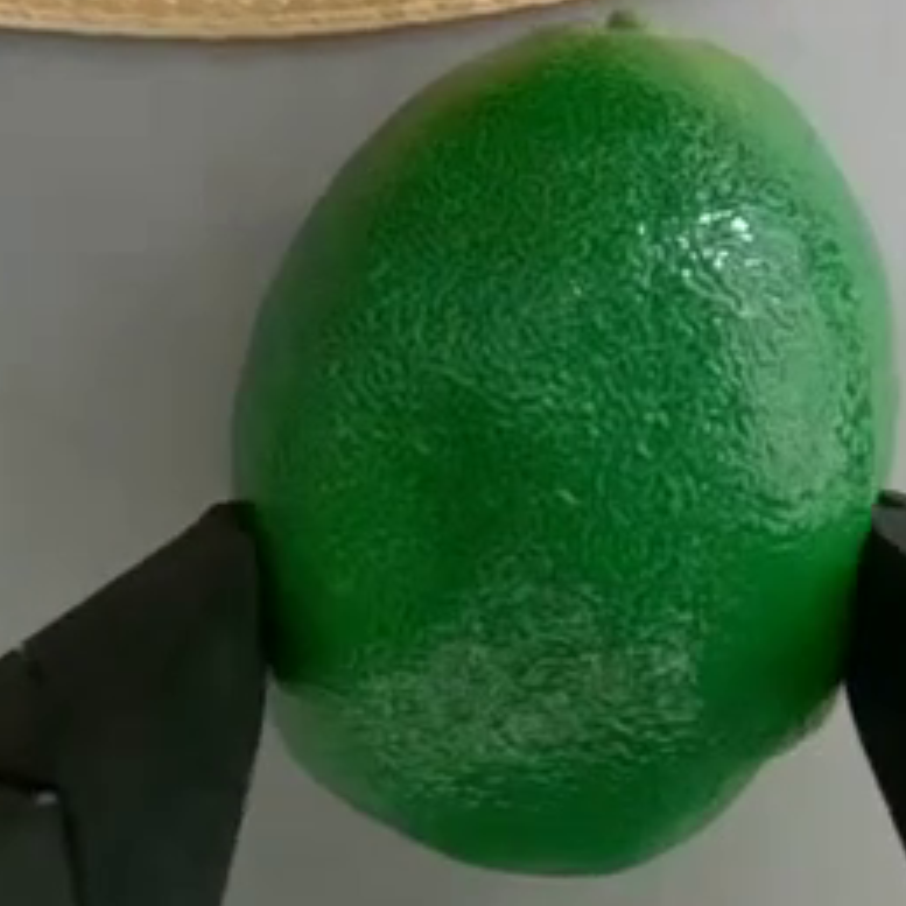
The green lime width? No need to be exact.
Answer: 6 centimetres
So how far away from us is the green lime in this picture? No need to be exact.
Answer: 9 centimetres
